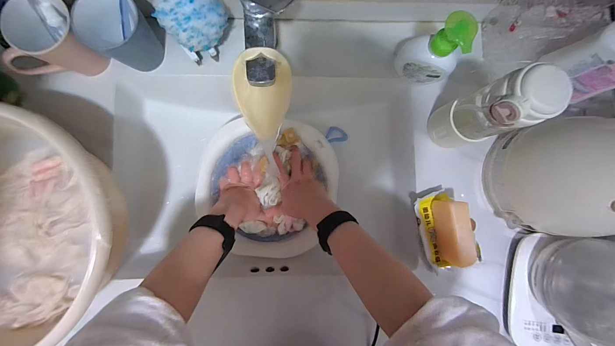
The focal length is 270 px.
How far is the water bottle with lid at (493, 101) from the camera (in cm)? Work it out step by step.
Opposite edges: (428, 134), (571, 79)
Real size ≈ 21.9 cm
Apparent size = √((571 - 428)² + (134 - 79)²) = 153 px
Distance = focal length · real size / apparent size = 270 · 21.9 / 153 = 38.6 cm
